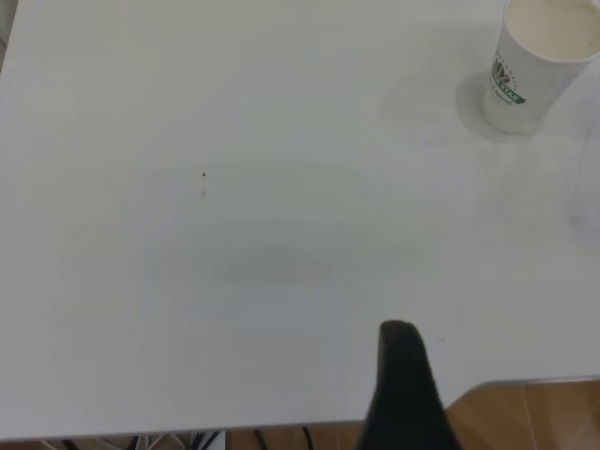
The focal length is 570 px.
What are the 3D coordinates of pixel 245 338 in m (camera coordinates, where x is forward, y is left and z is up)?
(0.489, 0.052, -0.091)

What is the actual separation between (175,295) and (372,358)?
0.588 ft

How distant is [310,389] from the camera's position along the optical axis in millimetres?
471

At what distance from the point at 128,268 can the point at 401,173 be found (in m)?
0.271

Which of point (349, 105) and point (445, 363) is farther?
point (349, 105)

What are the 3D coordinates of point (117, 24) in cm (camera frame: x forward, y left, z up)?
(64.5, 21.0, 23.1)

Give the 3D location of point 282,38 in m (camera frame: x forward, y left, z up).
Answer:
(0.635, 0.026, 0.213)

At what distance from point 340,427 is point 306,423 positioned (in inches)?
1.12

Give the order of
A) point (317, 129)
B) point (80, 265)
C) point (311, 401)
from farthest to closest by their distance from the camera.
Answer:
1. point (317, 129)
2. point (80, 265)
3. point (311, 401)

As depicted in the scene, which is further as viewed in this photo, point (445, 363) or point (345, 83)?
point (345, 83)

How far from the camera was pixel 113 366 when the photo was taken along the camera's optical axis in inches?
18.89

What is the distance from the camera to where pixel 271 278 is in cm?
51.3

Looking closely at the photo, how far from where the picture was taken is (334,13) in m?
0.651

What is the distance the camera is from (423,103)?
1.953ft

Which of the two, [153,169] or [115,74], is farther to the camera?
[115,74]

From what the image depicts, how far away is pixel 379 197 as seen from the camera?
54.8 centimetres

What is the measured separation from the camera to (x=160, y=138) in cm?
57.9

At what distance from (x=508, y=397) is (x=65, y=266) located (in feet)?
3.852

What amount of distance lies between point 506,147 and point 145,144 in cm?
35.8

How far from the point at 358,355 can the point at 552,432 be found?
1081 mm

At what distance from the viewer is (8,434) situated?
0.457m

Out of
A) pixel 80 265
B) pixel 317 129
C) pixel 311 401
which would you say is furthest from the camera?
pixel 317 129

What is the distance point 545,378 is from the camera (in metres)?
0.474
